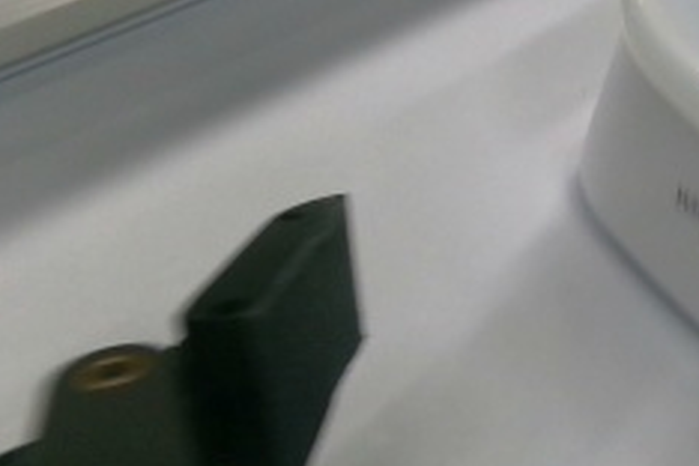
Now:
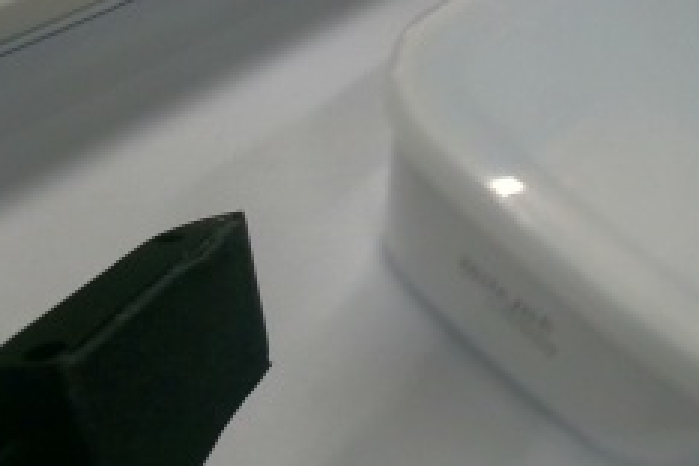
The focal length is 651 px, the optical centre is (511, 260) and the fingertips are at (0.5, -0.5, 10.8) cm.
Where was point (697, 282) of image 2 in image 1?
out of view
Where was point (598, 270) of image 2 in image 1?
out of view
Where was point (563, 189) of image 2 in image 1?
out of view
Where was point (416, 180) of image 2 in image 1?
[646, 99]
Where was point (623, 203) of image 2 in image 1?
out of view
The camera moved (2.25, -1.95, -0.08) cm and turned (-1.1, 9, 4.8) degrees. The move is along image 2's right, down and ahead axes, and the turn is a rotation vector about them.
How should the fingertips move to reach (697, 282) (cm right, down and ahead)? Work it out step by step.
Same point in image 1: out of view, so can't triangulate
Estimated depth ≈ 11.8 cm
Right of the camera = (x - centre x) × depth / focal length = (697 - 511) × 11.8 / 651 = 3.4 cm
Down from the camera = (y - centre y) × depth / focal length = (282 - 260) × 11.8 / 651 = 0.4 cm
Offset = (right, down, depth) - fingertips = (3.4, 0.4, 11.8) - (0.5, -0.5, 10.8) = (2.9, 0.9, 1.0) cm
Would the fingertips close on that exact spot? maybe
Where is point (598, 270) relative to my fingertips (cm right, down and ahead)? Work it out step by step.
Same point in image 1: out of view, so can't triangulate
Estimated depth ≈ 11.7 cm
Right of the camera = (x - centre x) × depth / focal length = (598 - 511) × 11.7 / 651 = 1.6 cm
Down from the camera = (y - centre y) × depth / focal length = (270 - 260) × 11.7 / 651 = 0.2 cm
Offset = (right, down, depth) - fingertips = (1.6, 0.2, 11.7) - (0.5, -0.5, 10.8) = (1.1, 0.7, 0.9) cm
Would the fingertips close on that exact spot? maybe
